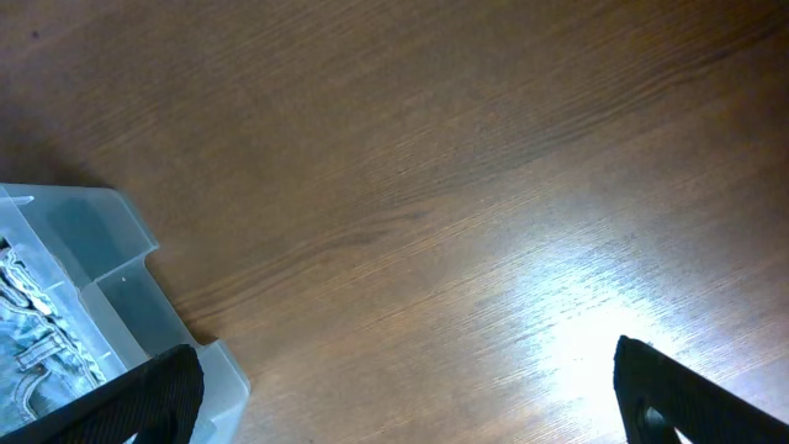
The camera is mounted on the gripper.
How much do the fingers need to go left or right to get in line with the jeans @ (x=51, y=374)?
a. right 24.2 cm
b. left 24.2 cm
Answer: b
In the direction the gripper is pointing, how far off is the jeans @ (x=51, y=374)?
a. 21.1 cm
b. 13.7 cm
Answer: b
